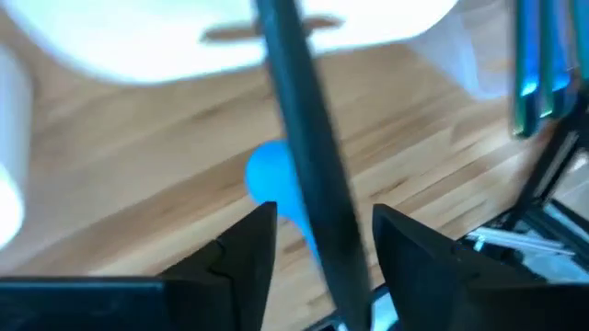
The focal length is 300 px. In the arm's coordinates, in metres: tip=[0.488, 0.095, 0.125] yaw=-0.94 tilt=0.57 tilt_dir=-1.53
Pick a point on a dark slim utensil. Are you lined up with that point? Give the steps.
Dark slim utensil: pixel (308, 156)
Where the gripper would land: (323, 220)
Error right in the picture ~ -0.009 m
Error up in the picture ~ 0.032 m
Picture right, in the arm's axes = (cos(yaw), sin(yaw)) = (cos(-0.94), sin(-0.94)) = (0.590, -0.808)
Picture up, in the arm's axes = (-sin(yaw), cos(yaw)) = (0.808, 0.590)
Move = error right * picture right + error up * picture up = -0.009 * (0.590, -0.808) + 0.032 * (0.808, 0.590) = (0.021, 0.026) m
New position = tip + move = (0.488, 0.095) + (0.021, 0.026) = (0.509, 0.121) m
Length of the move = sqrt(0.021**2 + 0.026**2) = 0.033 m
Lined up (within 0.02 m)? 0.033 >= 0.02, so no
